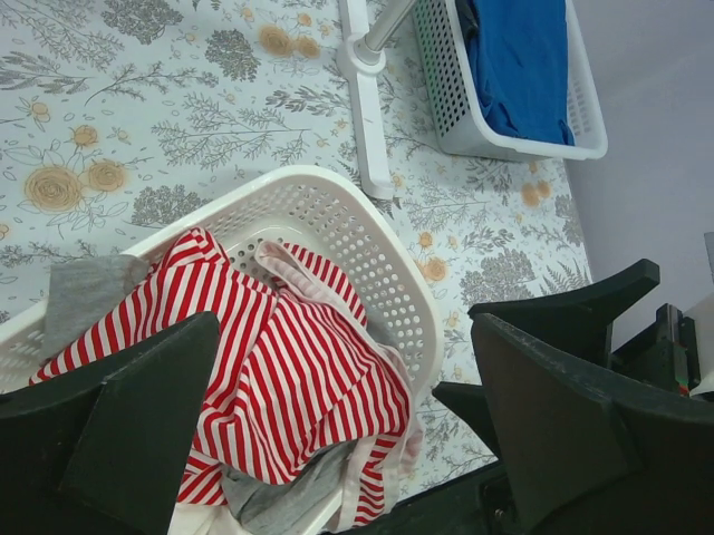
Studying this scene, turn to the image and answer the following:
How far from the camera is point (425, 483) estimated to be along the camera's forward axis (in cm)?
47.4

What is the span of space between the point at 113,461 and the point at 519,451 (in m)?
0.094

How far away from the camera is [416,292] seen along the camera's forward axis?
1.364 feet

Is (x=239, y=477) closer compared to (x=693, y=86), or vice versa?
(x=239, y=477)

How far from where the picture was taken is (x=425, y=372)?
0.404 metres

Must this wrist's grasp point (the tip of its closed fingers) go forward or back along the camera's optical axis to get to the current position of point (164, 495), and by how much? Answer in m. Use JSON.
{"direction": "back", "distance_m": 0.040}

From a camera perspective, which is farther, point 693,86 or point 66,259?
point 693,86

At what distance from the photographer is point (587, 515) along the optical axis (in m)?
0.080

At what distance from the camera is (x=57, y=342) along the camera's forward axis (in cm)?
27.6

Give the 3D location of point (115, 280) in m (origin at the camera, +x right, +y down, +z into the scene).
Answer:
(-0.149, 0.006, 0.279)

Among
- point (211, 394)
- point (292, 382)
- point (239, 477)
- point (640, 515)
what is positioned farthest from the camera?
point (239, 477)

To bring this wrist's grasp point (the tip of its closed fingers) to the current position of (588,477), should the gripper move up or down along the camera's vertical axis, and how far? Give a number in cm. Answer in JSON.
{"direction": "down", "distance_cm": 2.0}

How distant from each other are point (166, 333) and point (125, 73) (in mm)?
386

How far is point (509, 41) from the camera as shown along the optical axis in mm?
597

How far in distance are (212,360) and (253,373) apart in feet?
0.474

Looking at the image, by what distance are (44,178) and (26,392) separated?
34.9 cm

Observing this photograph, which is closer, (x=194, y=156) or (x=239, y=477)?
(x=239, y=477)

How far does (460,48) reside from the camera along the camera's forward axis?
0.493 m

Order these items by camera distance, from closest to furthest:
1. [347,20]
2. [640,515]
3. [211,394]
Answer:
[640,515] < [211,394] < [347,20]

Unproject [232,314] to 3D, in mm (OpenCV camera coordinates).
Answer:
(-77, 29, 291)

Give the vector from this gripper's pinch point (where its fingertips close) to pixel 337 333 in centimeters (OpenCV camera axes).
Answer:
(-0.7, 3.0, 18.6)

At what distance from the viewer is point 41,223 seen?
1.142 ft

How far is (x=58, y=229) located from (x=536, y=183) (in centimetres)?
63.6

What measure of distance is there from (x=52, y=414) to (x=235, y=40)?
0.494m

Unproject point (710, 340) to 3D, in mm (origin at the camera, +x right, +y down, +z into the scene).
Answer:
(181, 34, 216)

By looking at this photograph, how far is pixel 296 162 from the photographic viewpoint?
477 millimetres

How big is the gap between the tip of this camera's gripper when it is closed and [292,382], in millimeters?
164
